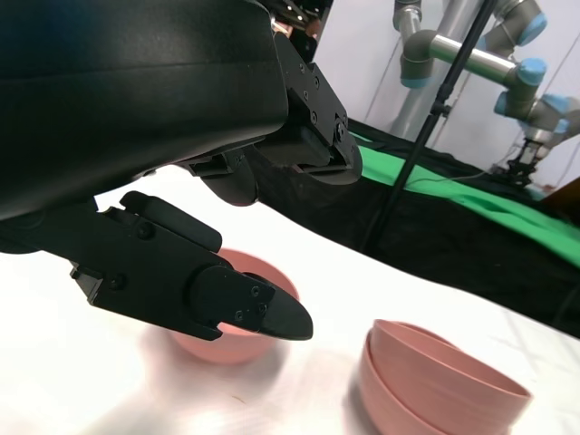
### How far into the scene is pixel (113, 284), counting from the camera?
Roughly 84 mm

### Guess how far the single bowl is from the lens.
Roughly 248 mm

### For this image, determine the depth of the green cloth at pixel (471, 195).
Roughly 830 mm

